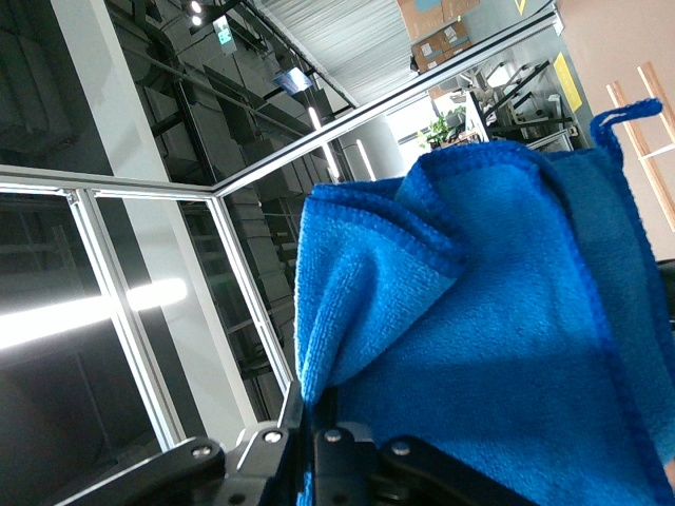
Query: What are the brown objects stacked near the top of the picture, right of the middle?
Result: They are cardboard boxes.
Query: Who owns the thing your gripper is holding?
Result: I can't tell who owns it from the photo.
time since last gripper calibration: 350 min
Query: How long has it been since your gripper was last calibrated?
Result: It has been 350 minutes since my gripper was last calibrated.
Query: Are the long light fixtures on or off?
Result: They're on.
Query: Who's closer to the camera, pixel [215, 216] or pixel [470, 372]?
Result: That's pixel [470, 372].
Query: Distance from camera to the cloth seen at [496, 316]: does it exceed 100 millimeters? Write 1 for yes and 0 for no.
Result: 1
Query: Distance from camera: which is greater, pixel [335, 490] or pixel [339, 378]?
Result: The farther one is pixel [339, 378].
